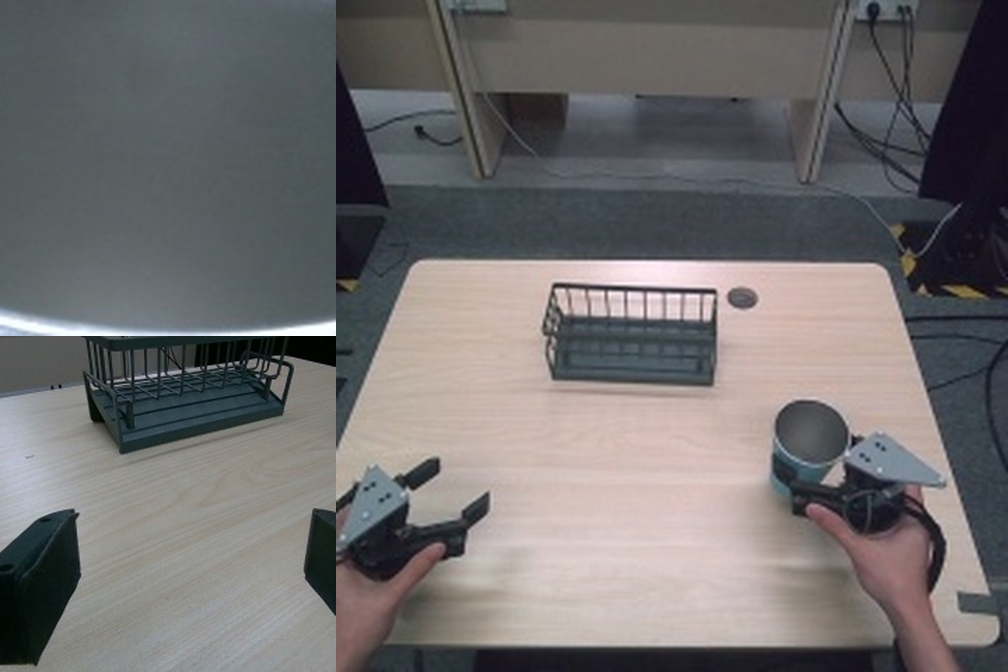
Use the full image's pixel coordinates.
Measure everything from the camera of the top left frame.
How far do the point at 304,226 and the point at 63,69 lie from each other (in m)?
0.056

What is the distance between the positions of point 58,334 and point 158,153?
0.303ft

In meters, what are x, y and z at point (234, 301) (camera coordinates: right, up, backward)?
(0.013, -0.028, -0.127)

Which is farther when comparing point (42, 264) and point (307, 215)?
point (42, 264)

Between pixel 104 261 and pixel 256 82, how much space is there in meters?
0.056

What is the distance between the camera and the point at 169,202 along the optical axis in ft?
0.440

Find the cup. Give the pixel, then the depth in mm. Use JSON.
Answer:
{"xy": [153, 202], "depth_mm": 136}

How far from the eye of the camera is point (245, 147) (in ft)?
0.391

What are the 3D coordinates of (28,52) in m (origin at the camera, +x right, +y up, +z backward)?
(-0.028, 0.023, -0.115)

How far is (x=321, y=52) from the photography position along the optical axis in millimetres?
102

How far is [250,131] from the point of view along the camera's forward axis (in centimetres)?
11.7

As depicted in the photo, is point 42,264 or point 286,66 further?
point 42,264

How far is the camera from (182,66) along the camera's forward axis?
0.122 metres

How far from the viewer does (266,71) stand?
11.1 cm

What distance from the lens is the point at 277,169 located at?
0.372 ft

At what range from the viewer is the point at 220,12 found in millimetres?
113

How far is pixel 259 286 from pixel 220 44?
1.85 inches
